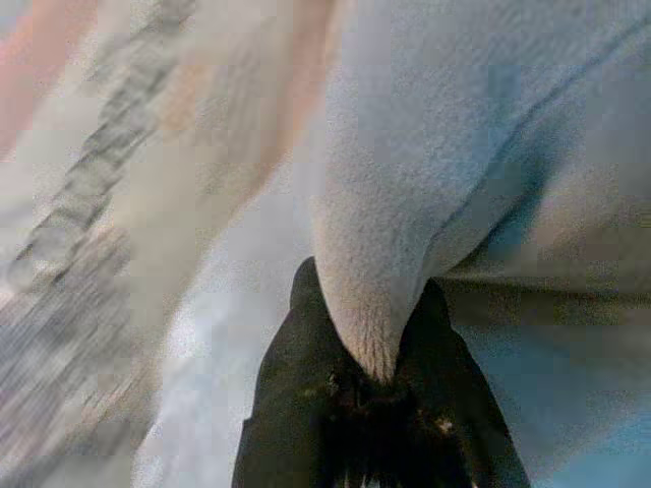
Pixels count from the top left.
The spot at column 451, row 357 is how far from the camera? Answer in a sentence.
The camera sees the spot at column 451, row 357 at a depth of 6.1 cm.
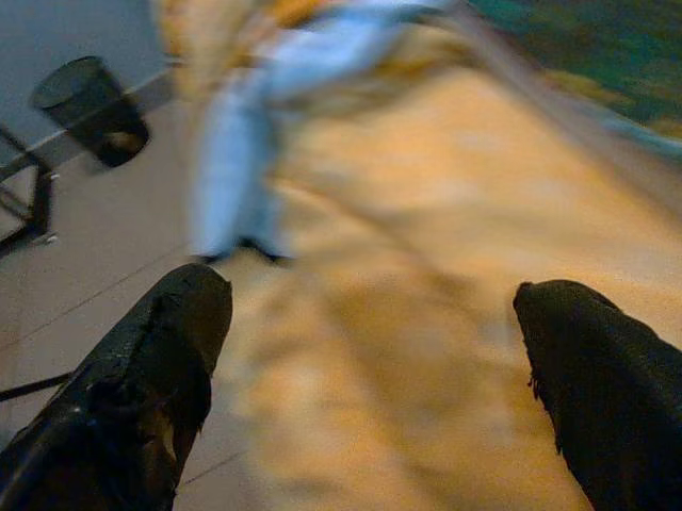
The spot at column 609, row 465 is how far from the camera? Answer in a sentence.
The camera sees the spot at column 609, row 465 at a depth of 7.0 cm.
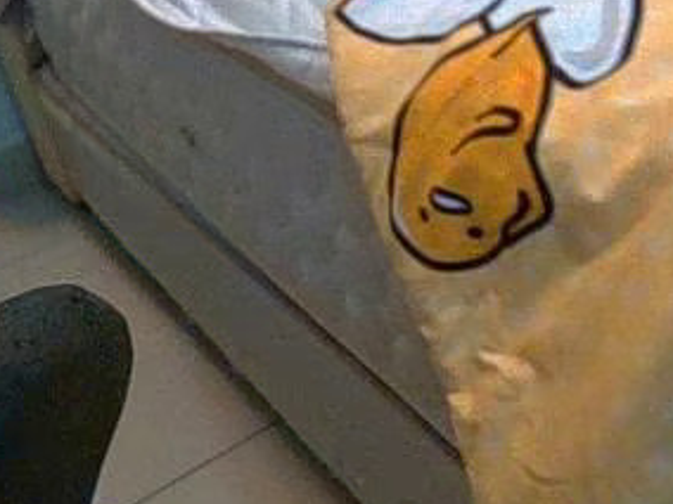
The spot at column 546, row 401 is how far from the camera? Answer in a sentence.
The camera sees the spot at column 546, row 401 at a depth of 49.2 cm.
